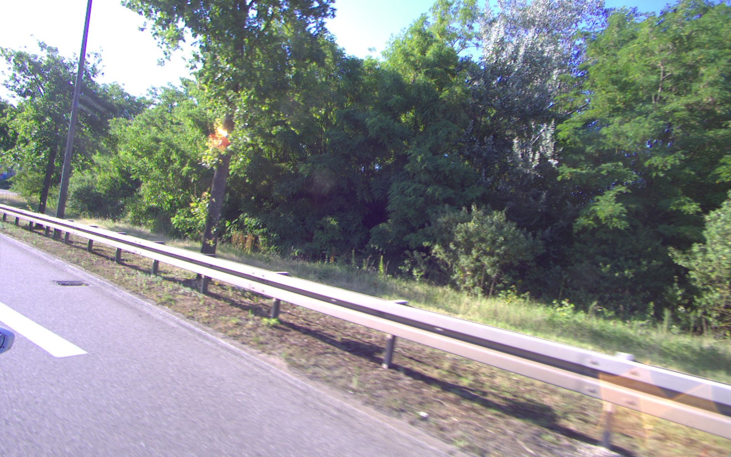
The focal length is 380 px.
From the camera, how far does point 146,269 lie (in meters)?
8.78

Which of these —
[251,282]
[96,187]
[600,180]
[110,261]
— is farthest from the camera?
[96,187]

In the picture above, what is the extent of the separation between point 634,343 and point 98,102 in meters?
18.3

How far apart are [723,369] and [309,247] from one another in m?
12.8

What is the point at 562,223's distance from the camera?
449 inches

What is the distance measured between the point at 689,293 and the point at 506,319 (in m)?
7.27

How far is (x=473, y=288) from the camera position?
11443mm

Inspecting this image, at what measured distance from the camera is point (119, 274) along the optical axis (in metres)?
7.53

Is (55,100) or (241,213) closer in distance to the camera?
(55,100)

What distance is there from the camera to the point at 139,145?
20.5 metres

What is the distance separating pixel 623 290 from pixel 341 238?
9.93 metres

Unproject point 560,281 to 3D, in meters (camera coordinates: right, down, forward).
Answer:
(6.37, 1.34, 12.37)

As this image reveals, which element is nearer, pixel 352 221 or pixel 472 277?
pixel 472 277

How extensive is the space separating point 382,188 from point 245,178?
5.63m

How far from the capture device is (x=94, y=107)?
15.1 m

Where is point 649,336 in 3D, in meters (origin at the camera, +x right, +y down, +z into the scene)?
(5.91, 1.97, 7.86)

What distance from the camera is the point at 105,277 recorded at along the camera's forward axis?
7.32 meters

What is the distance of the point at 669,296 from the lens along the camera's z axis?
9978 millimetres

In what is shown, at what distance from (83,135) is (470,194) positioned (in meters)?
15.7

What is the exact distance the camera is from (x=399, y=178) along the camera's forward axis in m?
14.1

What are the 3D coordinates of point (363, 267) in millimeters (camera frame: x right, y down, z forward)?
(-124, 936, 12655)

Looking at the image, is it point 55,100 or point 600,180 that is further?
point 55,100

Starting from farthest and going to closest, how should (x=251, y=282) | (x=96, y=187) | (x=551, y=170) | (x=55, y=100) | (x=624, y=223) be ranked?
(x=96, y=187) → (x=55, y=100) → (x=551, y=170) → (x=624, y=223) → (x=251, y=282)
